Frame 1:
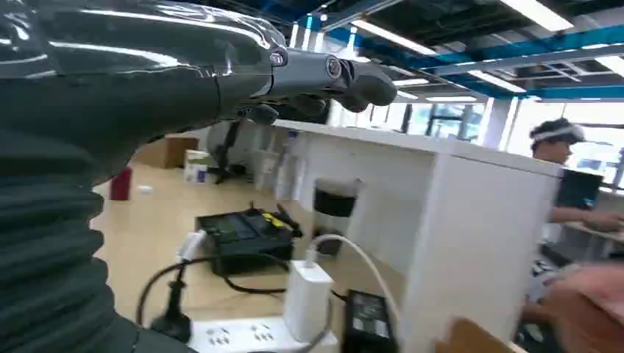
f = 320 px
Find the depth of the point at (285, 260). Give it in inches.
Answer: 20
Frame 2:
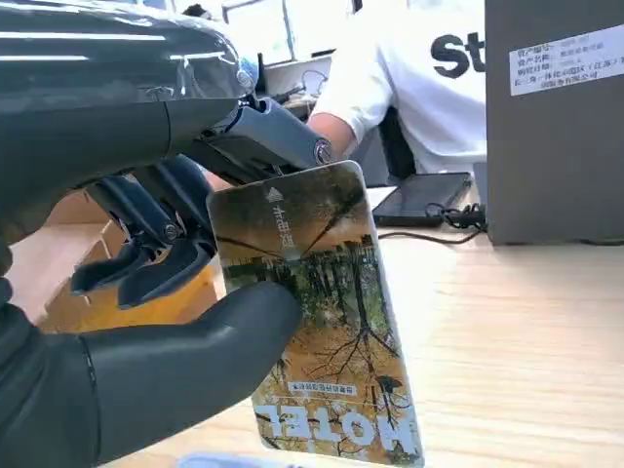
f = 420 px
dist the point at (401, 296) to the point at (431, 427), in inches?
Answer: 5
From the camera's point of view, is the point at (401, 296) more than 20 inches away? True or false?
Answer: False.
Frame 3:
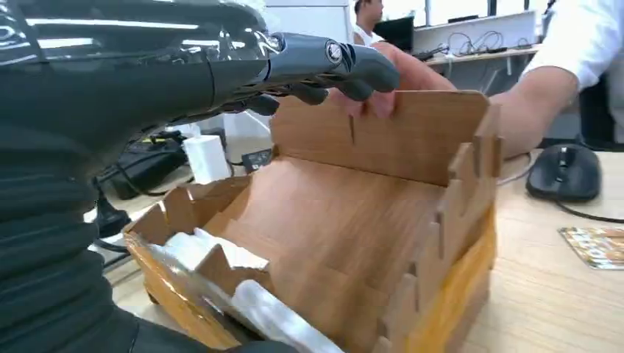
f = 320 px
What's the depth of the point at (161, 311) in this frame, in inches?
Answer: 9
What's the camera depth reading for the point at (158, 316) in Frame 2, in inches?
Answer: 12
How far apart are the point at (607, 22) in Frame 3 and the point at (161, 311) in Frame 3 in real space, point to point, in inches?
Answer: 25
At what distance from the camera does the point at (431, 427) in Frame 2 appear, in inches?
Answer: 8
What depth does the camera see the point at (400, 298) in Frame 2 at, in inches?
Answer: 13
